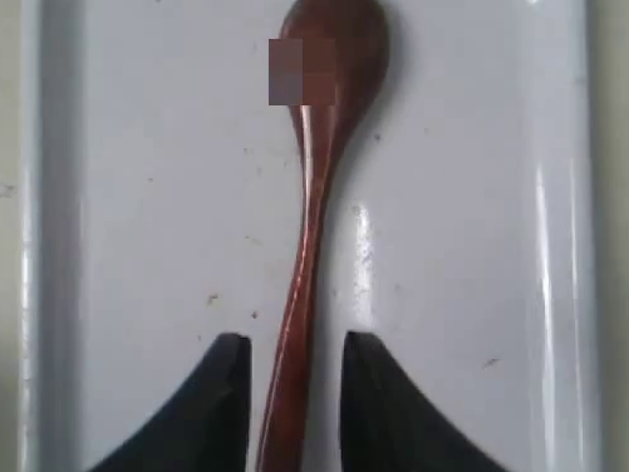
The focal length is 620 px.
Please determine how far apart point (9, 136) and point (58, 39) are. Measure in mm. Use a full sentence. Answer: The distance separating point (9, 136) and point (58, 39) is roughly 39 millimetres.
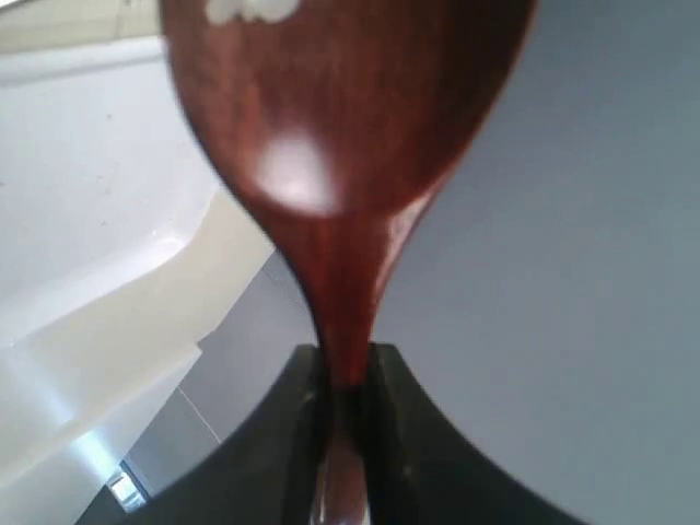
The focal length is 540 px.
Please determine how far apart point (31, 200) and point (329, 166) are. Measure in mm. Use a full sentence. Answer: The distance separating point (31, 200) and point (329, 166) is roughly 175 millimetres.
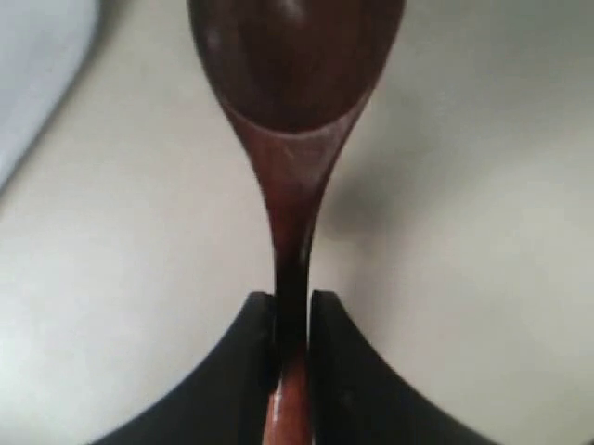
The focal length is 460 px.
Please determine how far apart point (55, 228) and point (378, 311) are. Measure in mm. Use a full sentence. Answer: The distance separating point (55, 228) and point (378, 311) is roughly 108 millimetres.
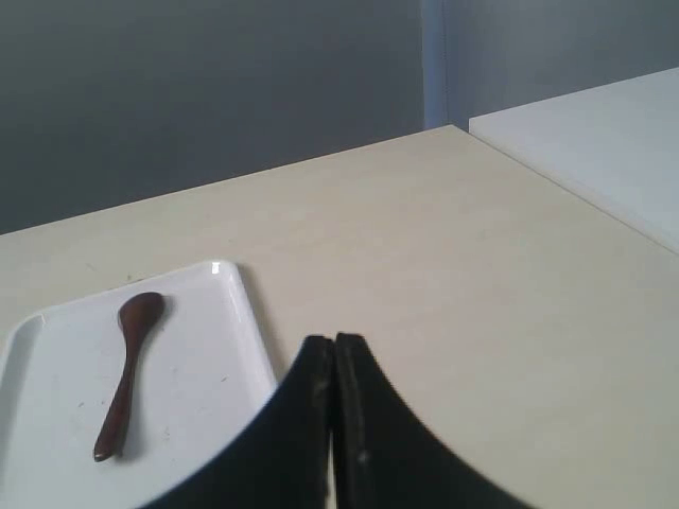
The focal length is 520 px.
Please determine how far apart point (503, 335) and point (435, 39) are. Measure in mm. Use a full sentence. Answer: The distance separating point (503, 335) and point (435, 39) is roughly 728 millimetres.
